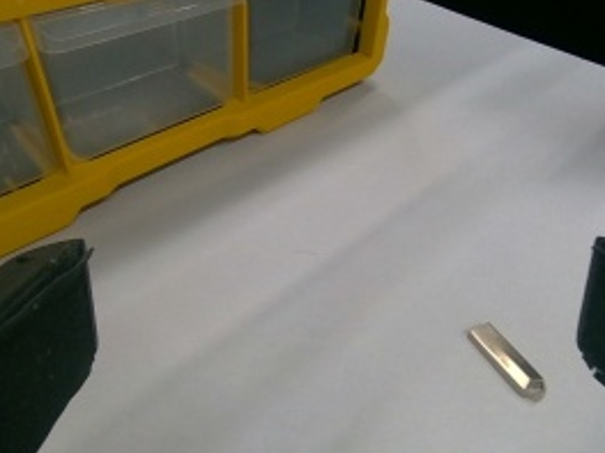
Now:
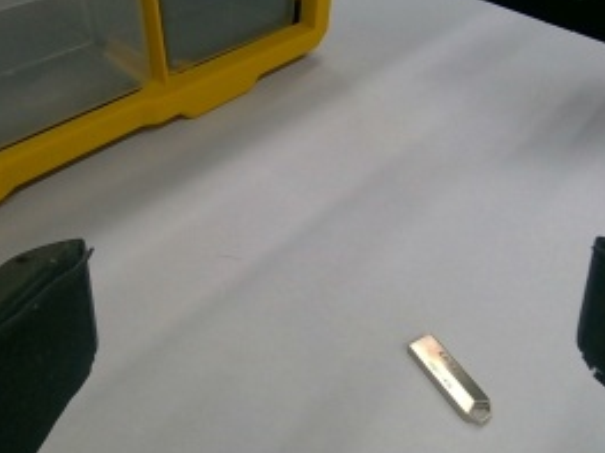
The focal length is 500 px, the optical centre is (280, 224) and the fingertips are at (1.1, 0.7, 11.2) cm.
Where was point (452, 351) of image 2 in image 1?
[508, 337]
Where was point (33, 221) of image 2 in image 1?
[131, 215]
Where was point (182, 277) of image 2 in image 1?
[264, 267]
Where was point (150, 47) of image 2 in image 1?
[235, 69]
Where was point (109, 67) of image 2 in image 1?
[194, 86]
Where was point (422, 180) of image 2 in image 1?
[473, 193]
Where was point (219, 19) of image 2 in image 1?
[291, 47]
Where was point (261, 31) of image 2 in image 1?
[324, 58]
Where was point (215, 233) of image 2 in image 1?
[291, 231]
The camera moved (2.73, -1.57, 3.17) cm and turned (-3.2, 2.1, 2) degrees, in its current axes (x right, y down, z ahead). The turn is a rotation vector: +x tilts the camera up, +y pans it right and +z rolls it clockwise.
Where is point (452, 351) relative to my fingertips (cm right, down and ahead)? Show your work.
Same point in image 1: (508, 337)
Lens distortion: small
Without the rotation = (508, 337) rotated by (3.2, -2.1, -2) degrees = (487, 299)
Disparity in y = 299 - 351 = -52 px
Pixels from centre = 299 - 224 = 75 px
Depth = (focal length × move down - pixels from centre × move ahead) / disparity = (500 × (-1.57) - 75 × 3.17) / (-52) = (-785 - 237.75) / (-52) = -1022.75 / (-52) = 19.7 cm
Right of the camera = (x - centre x) × depth / focal length = (452 - 280) × 19.7 / 500 = 6.8 cm
Down from the camera = (y - centre y) × depth / focal length = (351 - 224) × 19.7 / 500 = 5.0 cm
From the fingertips = (right, down, depth) - fingertips = (6.8, 5.0, 19.7) - (1.1, 0.7, 11.2) = (5.7, 4.3, 8.5) cm
If I closed now, would that point be between the fingertips? no
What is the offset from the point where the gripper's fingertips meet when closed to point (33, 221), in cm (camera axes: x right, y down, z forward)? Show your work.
Same point in image 1: (131, 215)
Lens distortion: small
Without the rotation = (131, 215) rotated by (3.2, -2.1, -2) degrees = (110, 192)
Disparity in x = 110 - 33 = 77 px
Pixels from centre = 110 - 280 = -170 px
Depth = (focal length × move right - pixels from centre × move ahead) / disparity = (500 × 2.73 - (-170) × 3.17) / 77 = (1365 - (-538.9)) / 77 = 1903.9 / 77 = 24.7 cm
Right of the camera = (x - centre x) × depth / focal length = (33 - 280) × 24.7 / 500 = -12.2 cm
Down from the camera = (y - centre y) × depth / focal length = (221 - 224) × 24.7 / 500 = -0.1 cm
From the fingertips = (right, down, depth) - fingertips = (-12.2, -0.1, 24.7) - (1.1, 0.7, 11.2) = (-13.3, -0.8, 13.5) cm
If I closed now, would that point be between the fingertips? no
